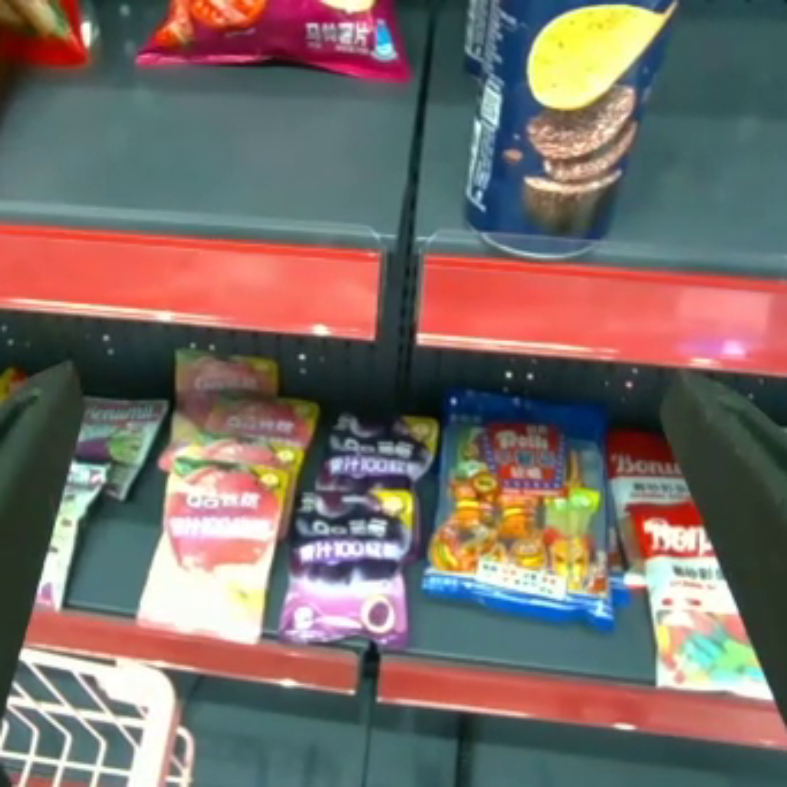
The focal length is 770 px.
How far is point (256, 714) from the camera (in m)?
0.810
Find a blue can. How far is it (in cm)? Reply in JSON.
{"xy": [576, 54], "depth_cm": 26.9}
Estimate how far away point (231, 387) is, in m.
0.776
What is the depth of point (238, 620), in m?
0.649
